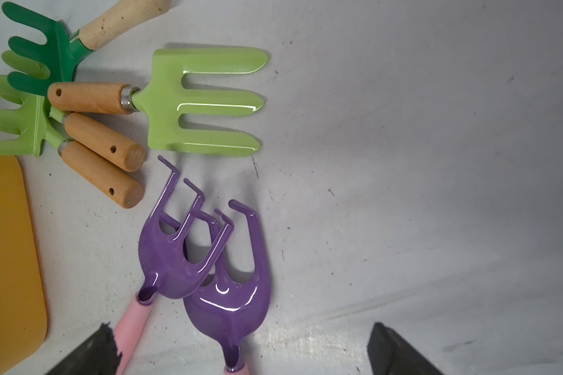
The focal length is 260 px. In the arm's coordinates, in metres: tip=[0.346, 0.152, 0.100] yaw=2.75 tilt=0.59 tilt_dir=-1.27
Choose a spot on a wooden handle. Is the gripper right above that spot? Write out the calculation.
Wooden handle: pixel (147, 2)
Where the gripper would land: (298, 273)
Gap right in the image ≈ -0.102 m
Gap up in the image ≈ 0.173 m
Image right, in the arm's axes = (cos(yaw), sin(yaw)) = (cos(2.75), sin(2.75)) = (-0.924, 0.382)
Image up, in the arm's axes = (-sin(yaw), cos(yaw)) = (-0.382, -0.924)
Move = gap right × image right + gap up × image up = -0.102 × (-0.924, 0.382) + 0.173 × (-0.382, -0.924) = (0.028, -0.199) m
Target = tip + move = (0.346, 0.152) + (0.028, -0.199) = (0.374, -0.047) m
Length of the move = √(0.028² + (-0.199)²) = 0.201 m
Lined up (within 0.02 m)? 0.201 ≥ 0.02, so no
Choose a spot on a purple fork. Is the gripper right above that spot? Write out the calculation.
Purple fork: pixel (225, 307)
Where the gripper would land: (298, 273)
Gap right in the image ≈ -0.050 m
Gap up in the image ≈ -0.027 m
Image right, in the arm's axes = (cos(yaw), sin(yaw)) = (cos(2.75), sin(2.75)) = (-0.924, 0.382)
Image up, in the arm's axes = (-sin(yaw), cos(yaw)) = (-0.382, -0.924)
Move = gap right × image right + gap up × image up = -0.050 × (-0.924, 0.382) + (-0.027) × (-0.382, -0.924) = (0.057, 0.006) m
Target = tip + move = (0.346, 0.152) + (0.057, 0.006) = (0.403, 0.158) m
Length of the move = √(0.057² + 0.006²) = 0.057 m
Lined up (within 0.02 m)? 0.057 ≥ 0.02, so no
